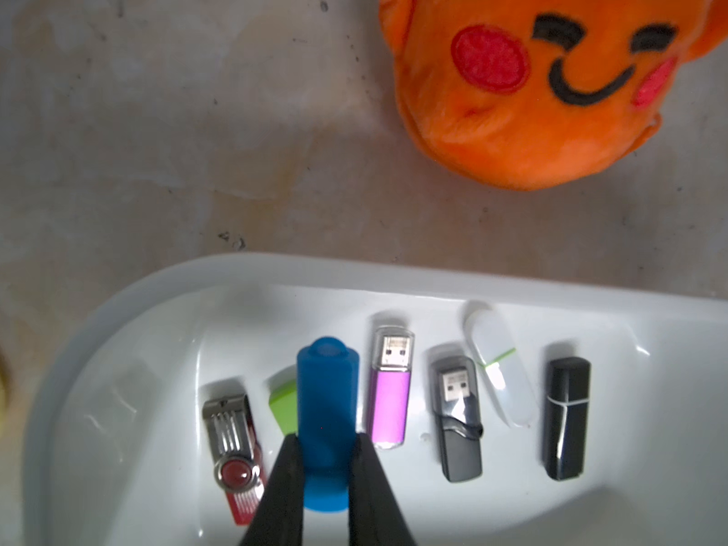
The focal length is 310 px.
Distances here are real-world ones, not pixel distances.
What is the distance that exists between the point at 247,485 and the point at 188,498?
0.034 m

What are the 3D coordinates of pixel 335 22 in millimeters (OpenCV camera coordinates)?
(-11, -89, 115)

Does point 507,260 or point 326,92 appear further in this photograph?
point 507,260

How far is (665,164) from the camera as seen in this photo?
0.149m

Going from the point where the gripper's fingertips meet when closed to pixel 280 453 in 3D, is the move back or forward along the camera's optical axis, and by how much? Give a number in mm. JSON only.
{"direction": "back", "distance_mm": 19}

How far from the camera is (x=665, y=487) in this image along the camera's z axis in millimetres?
143

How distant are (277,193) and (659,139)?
0.169 metres

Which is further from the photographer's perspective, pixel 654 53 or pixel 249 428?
pixel 249 428

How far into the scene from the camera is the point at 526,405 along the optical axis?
0.481 ft

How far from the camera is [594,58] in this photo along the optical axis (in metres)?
0.079

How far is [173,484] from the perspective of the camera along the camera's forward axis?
5.11 inches

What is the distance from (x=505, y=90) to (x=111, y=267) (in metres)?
0.146

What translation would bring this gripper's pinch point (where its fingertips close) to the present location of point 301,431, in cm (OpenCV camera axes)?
(-0.8, -1.2, -1.7)

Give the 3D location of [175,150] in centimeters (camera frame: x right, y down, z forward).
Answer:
(-7.3, -4.4, 11.1)

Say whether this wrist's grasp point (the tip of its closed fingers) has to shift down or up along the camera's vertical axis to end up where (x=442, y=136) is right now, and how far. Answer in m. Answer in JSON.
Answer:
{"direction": "up", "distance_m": 0.087}

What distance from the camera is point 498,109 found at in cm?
8.4

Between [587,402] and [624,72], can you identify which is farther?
[587,402]

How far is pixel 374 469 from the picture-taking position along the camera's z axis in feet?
0.253

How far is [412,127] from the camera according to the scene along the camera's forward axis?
0.101 meters

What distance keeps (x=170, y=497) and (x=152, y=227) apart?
113 mm

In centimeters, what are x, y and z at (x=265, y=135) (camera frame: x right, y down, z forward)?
(-3.9, -5.0, 11.6)

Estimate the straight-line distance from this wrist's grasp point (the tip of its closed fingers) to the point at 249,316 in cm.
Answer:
6.0

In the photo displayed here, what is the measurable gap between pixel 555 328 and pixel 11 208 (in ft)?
0.757

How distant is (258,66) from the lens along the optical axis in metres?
0.112

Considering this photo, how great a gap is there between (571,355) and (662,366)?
44 mm

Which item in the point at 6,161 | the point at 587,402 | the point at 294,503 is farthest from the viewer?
the point at 587,402

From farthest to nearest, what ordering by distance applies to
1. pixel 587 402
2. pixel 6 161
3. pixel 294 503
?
pixel 587 402 → pixel 6 161 → pixel 294 503
